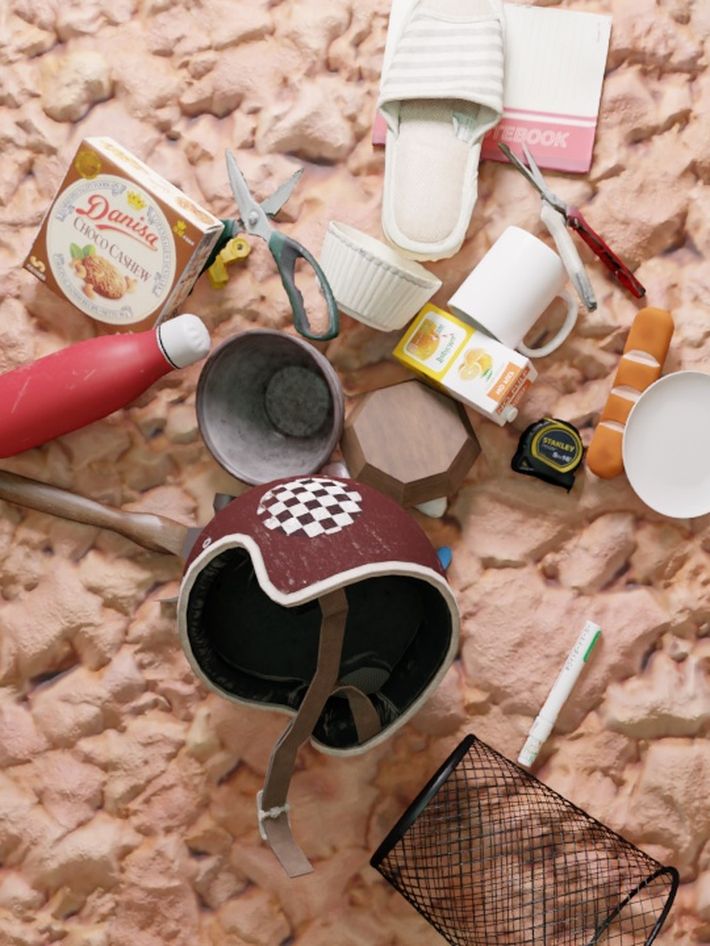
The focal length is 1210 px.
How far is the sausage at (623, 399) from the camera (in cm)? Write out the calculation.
Edge pixels: (660, 309), (601, 477)
Physical size ≈ 16.5 cm
Apparent size = √((660 − 601)² + (477 − 309)²) = 178 px
Distance from the camera = focal length × physical size ÷ apparent size = 1210 × 16.5 ÷ 178 = 112.2 cm
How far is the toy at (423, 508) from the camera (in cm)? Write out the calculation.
Edge pixels: (323, 466), (447, 510)
Physical size ≈ 12.2 cm
Apparent size = √((447 − 323)² + (510 − 466)²) = 132 px
Distance from the camera = focal length × physical size ÷ apparent size = 1210 × 12.2 ÷ 132 = 111.8 cm
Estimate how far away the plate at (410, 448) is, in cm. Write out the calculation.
Edge pixels: (352, 408), (469, 471)
Physical size ≈ 12.2 cm
Apparent size = √((469 − 352)² + (471 − 408)²) = 133 px
Distance from the camera = focal length × physical size ÷ apparent size = 1210 × 12.2 ÷ 133 = 111.0 cm
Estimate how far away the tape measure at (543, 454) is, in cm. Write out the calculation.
Edge pixels: (518, 439), (582, 463)
Physical size ≈ 6.3 cm
Apparent size = √((582 − 518)² + (463 − 439)²) = 68 px
Distance from the camera = focal length × physical size ÷ apparent size = 1210 × 6.3 ÷ 68 = 112.1 cm
